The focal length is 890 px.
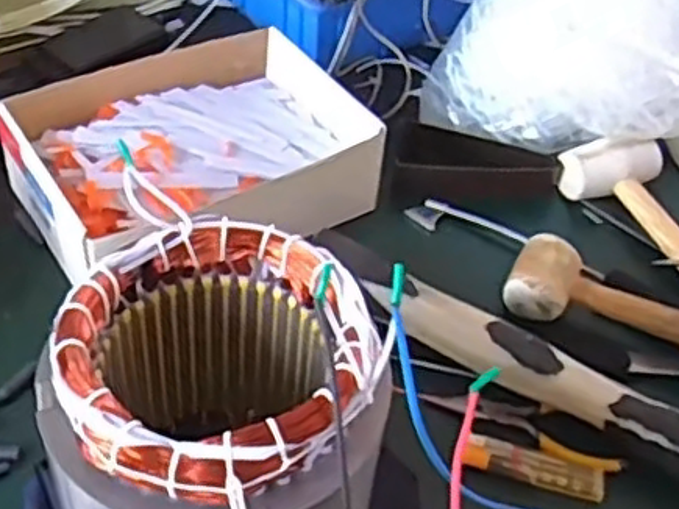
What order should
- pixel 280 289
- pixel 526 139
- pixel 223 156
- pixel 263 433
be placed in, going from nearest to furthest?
pixel 263 433 < pixel 280 289 < pixel 223 156 < pixel 526 139

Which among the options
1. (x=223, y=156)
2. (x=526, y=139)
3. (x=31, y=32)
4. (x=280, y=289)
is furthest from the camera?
(x=31, y=32)

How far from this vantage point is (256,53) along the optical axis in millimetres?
769

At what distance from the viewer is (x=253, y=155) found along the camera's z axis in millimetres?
680

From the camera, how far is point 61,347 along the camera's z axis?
1.200 feet

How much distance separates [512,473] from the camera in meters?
0.545

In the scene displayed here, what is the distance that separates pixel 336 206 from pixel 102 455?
1.177 ft

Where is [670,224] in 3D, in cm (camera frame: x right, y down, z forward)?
(26.1, -2.5, 70.5)

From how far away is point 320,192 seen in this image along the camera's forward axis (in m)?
0.669

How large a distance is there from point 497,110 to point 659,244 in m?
0.172

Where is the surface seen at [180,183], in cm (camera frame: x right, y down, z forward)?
(-11.5, -5.2, 63.5)

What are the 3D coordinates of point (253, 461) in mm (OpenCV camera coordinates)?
(-33, 79, 345)

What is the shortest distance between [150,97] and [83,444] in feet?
1.341

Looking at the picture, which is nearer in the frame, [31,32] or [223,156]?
[223,156]

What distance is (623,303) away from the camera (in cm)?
62.6

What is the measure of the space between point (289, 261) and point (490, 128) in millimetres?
387

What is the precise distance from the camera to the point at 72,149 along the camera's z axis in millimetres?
649

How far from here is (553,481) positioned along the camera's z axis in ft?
1.800

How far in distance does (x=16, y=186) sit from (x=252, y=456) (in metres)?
0.424

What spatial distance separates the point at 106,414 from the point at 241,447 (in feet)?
0.177

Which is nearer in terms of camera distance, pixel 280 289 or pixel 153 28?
pixel 280 289

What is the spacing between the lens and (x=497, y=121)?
75.7 centimetres

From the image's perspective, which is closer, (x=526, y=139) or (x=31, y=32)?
(x=526, y=139)
